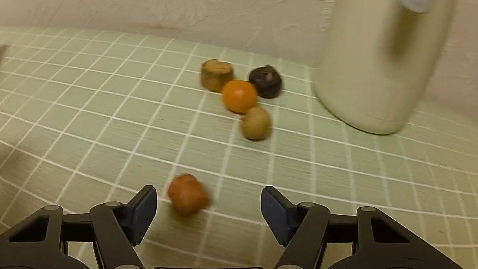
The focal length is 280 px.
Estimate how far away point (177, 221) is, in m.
0.18
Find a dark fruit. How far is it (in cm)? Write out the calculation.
Pixel: (266, 80)
Edge pixels: (257, 67), (277, 97)
Size in pixels = sqrt((277 - 257)^2 + (97 - 67)^2) = 36 px
True size: about 3.8 cm
Depth = focal length * true size / size in pixels = 280 * 3.8 / 36 = 29.6 cm
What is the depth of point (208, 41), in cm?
39.4
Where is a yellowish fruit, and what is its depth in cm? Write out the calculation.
Pixel: (256, 123)
Edge pixels: (256, 106), (256, 141)
Size in pixels = 141 - 106 = 35 px
True size: about 3.0 cm
Depth = focal length * true size / size in pixels = 280 * 3.0 / 35 = 24.0 cm
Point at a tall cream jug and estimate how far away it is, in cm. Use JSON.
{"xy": [391, 17], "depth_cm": 18.3}
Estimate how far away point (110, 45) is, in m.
0.35
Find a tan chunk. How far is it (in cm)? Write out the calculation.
Pixel: (217, 74)
Edge pixels: (200, 74), (234, 77)
Size in pixels = sqrt((234 - 200)^2 + (77 - 74)^2) = 34 px
True size: about 3.6 cm
Depth = focal length * true size / size in pixels = 280 * 3.6 / 34 = 29.6 cm
